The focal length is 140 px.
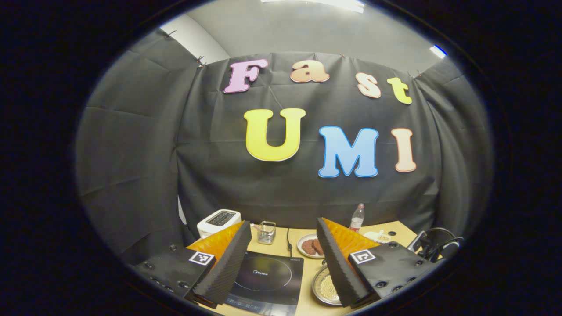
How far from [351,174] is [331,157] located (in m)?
0.158

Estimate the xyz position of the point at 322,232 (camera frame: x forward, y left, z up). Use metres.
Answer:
(0.121, -0.043, -0.085)

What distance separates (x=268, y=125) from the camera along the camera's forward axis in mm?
756

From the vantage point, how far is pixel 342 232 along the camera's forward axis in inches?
4.29

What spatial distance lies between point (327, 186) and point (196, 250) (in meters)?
0.714

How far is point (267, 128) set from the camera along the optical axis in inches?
29.76

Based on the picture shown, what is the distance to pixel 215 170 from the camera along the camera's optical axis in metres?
0.789

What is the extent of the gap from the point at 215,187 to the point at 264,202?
1.091 feet

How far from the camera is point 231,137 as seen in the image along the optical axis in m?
0.764

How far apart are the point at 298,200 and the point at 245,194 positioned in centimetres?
30.7

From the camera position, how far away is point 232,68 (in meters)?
0.797

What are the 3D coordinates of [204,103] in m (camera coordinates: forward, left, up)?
(0.792, 0.527, 0.440)

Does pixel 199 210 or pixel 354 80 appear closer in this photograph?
pixel 354 80

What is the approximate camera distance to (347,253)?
0.075 meters

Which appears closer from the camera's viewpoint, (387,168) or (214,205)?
(387,168)

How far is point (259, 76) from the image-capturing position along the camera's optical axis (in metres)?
0.779

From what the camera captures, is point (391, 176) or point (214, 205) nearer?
point (391, 176)

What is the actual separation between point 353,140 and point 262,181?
0.569 metres

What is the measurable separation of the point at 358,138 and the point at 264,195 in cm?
62.9

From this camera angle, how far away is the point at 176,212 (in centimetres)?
65.7

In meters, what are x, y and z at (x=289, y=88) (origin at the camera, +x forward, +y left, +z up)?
(0.746, -0.052, 0.487)
